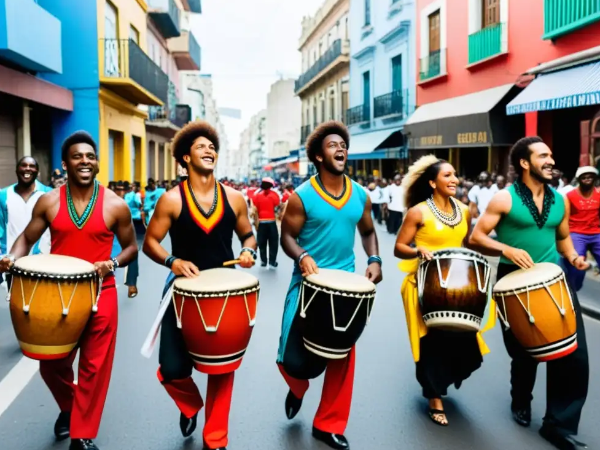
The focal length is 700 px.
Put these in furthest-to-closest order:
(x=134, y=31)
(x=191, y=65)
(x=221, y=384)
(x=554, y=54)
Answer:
(x=191, y=65) > (x=134, y=31) > (x=554, y=54) > (x=221, y=384)

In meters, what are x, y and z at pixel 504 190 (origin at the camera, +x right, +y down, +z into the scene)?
(1.37, -0.23, 4.71)

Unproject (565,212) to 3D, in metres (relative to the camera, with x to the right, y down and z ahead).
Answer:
(1.74, -0.08, 4.62)

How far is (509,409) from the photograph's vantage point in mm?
4876

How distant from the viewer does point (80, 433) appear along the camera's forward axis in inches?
156

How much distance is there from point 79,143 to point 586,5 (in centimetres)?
1171

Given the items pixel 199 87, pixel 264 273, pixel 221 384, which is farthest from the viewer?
pixel 199 87

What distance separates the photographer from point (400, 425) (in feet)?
14.9

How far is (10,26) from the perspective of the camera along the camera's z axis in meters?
12.3

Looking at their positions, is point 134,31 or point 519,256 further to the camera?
point 134,31

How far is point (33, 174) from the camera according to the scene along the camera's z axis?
674cm

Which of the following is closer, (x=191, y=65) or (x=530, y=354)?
(x=530, y=354)

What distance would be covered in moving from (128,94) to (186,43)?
14.5m

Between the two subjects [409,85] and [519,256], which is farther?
[409,85]

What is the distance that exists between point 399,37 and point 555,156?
1318 cm

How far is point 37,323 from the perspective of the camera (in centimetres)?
382

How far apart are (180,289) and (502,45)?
14917 mm

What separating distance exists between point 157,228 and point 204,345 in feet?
2.56

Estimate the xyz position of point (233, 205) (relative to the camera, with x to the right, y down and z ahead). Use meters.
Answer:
(-0.41, -0.12, 4.33)

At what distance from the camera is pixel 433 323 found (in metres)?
4.40

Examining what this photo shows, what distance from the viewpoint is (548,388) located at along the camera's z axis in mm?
4359

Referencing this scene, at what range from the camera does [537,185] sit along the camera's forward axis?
461cm

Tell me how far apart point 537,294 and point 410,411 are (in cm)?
135
